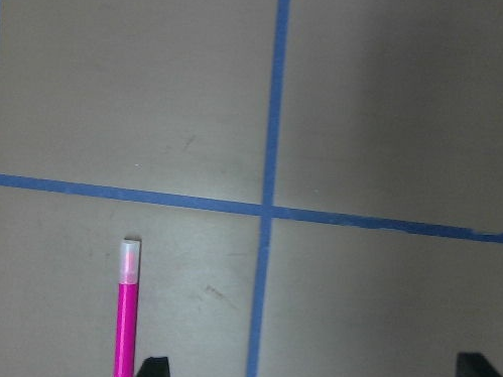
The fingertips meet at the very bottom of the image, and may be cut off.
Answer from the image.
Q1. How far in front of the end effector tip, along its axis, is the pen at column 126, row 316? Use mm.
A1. Something like 233 mm.

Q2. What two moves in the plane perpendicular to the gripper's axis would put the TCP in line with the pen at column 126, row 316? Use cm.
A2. You'd move 14.1 cm left and 7.1 cm down.

